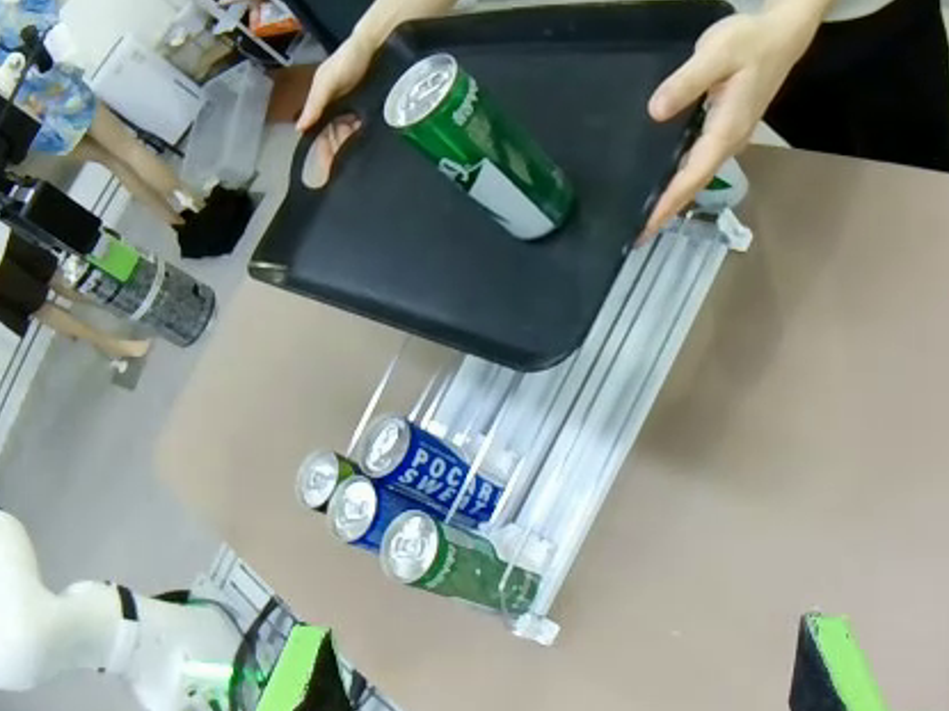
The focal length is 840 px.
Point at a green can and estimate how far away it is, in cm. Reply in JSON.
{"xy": [440, 106], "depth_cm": 45.3}
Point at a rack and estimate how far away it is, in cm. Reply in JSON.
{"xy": [552, 430], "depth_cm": 71.1}
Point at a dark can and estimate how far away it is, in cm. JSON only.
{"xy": [399, 453], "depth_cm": 60.3}
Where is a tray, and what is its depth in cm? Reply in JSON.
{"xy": [385, 243], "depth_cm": 64.4}
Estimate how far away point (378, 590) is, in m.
0.751
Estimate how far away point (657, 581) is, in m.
0.611
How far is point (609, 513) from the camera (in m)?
0.655
